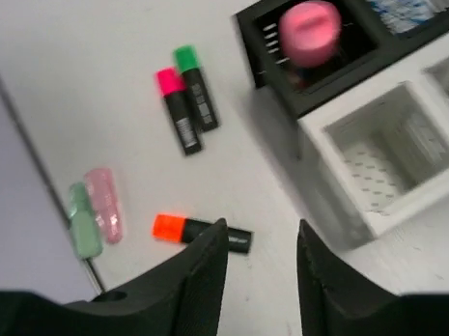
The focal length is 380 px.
Operator: Could you tell me whether the pink cap at (309,27) would fit into a gap 2 centimeters wide? Answer in JSON.
Robot: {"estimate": false}
Operator: what is distance of the pink-capped black marker at (172,85) to the camera
In cm, please. Answer in JSON.
Robot: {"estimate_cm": 42.9}
Operator: Estimate, in the real 3D scene, the distance from the pink-capped black marker at (172,85) to the pink cap at (309,27). In cm, please. Answer in JSON.
Robot: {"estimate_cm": 20.7}
